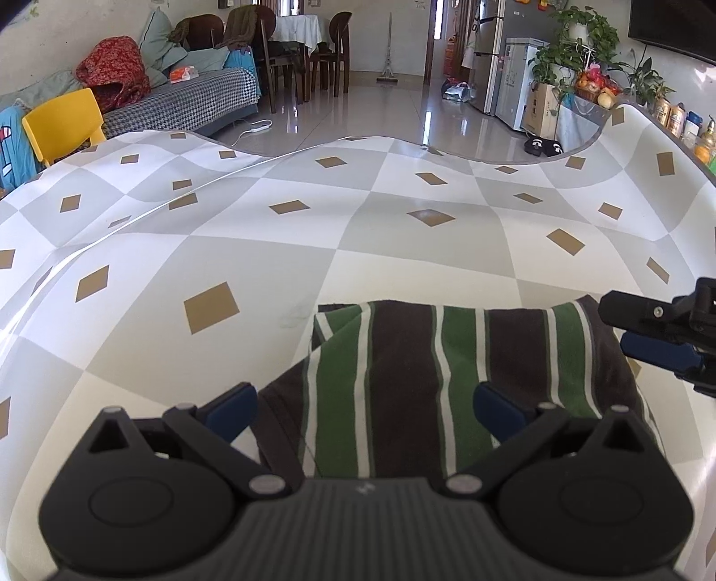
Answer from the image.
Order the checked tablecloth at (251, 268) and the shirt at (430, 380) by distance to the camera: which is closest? the shirt
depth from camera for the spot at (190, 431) 3.0 inches
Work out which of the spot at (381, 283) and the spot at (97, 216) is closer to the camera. the spot at (381, 283)
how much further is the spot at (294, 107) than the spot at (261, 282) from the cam 72.7 inches
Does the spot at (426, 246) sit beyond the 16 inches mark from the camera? no
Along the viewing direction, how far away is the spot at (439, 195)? 18.5 inches
